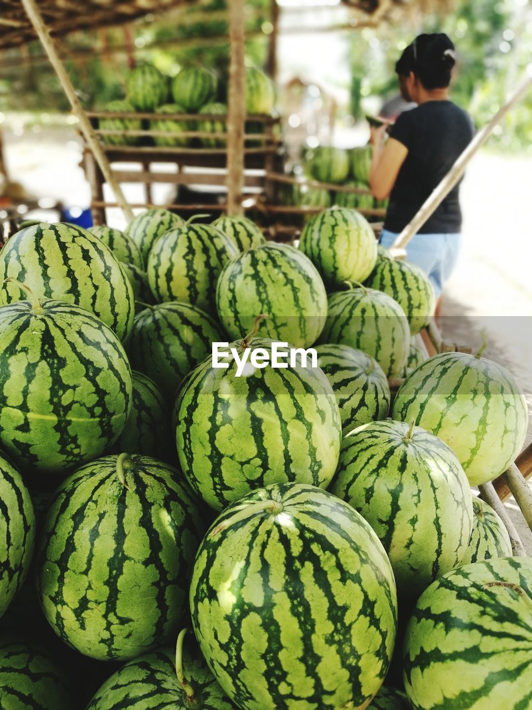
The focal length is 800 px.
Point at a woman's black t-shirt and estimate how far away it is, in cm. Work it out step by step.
Location: (428, 165)
Endpoints: (420, 233), (440, 101)
Span in pixels = √((440 - 420)² + (233 - 101)²) = 134 px
Physical span ≈ 49.2 cm
Depth = focal length × physical span / span in pixels = 800 × 49.2 / 134 = 293.7 cm
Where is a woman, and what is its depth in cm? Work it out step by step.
Location: (423, 157)
Endpoints: (425, 36), (436, 296)
Span in pixels = √((436 - 425)² + (296 - 36)²) = 260 px
Physical span ≈ 96.7 cm
Depth = focal length × physical span / span in pixels = 800 × 96.7 / 260 = 297.5 cm
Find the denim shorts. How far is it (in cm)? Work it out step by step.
Location: (430, 254)
Endpoints: (382, 232), (455, 265)
Span in pixels = √((455 - 382)² + (265 - 232)²) = 80 px
Physical span ≈ 31.8 cm
Depth = focal length × physical span / span in pixels = 800 × 31.8 / 80 = 318.0 cm
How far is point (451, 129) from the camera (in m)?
2.917
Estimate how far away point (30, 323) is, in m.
1.623
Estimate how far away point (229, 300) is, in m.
1.929
